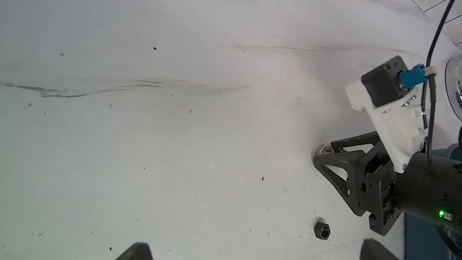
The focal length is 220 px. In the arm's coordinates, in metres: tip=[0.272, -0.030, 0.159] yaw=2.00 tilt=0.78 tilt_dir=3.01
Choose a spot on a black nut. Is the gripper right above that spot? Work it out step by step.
Black nut: at (322, 231)
Spot straight below the gripper: (179, 200)
Gap right in the picture: about 0.182 m
Gap up in the picture: about -0.048 m
Picture right, in the arm's axes = (cos(yaw), sin(yaw)) = (cos(2.00), sin(2.00)) = (-0.416, 0.909)
Picture up, in the arm's axes = (-sin(yaw), cos(yaw)) = (-0.909, -0.416)
Move = gap right * picture right + gap up * picture up = 0.182 * (-0.416, 0.909) + (-0.048) * (-0.909, -0.416) = (-0.032, 0.185) m
Goal = tip + move = (0.272, -0.030) + (-0.032, 0.185) = (0.240, 0.155) m
Length of the move = sqrt((-0.032)^2 + 0.185^2) = 0.188 m
Lined up (within 0.02 m)? 0.188 >= 0.02, so no
